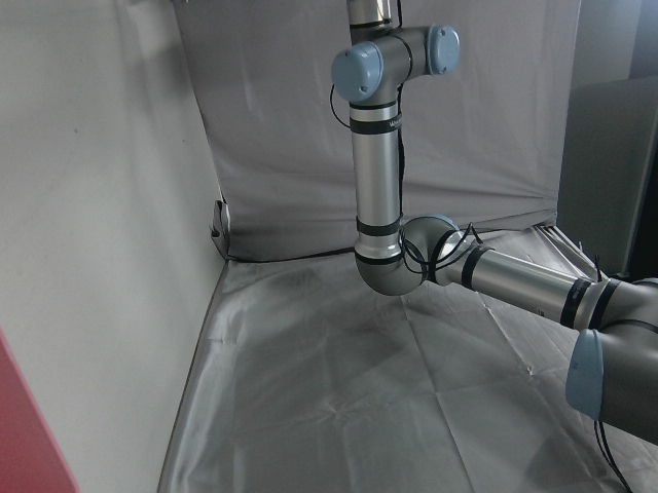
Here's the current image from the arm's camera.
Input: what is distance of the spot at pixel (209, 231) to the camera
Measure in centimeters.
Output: 114.7 centimeters
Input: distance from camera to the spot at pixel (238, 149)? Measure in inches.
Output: 49.1 inches
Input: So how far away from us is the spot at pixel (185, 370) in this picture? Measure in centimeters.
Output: 88.5 centimeters
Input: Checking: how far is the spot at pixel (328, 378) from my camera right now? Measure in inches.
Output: 36.1 inches
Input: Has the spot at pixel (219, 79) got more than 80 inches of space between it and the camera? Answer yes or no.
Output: no
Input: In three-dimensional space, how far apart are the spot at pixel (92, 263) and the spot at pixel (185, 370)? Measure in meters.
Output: 0.347 meters
